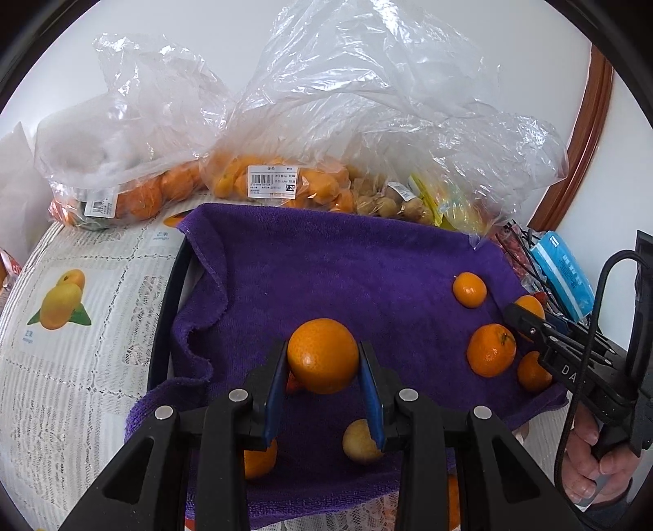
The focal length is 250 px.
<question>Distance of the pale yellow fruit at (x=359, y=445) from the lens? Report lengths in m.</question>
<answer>~0.106 m</answer>
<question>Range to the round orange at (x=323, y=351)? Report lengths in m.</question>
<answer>~0.097 m</answer>
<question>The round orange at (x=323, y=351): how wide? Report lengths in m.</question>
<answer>~0.029 m</answer>
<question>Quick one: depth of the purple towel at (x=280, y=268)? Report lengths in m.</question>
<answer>~0.201 m</answer>
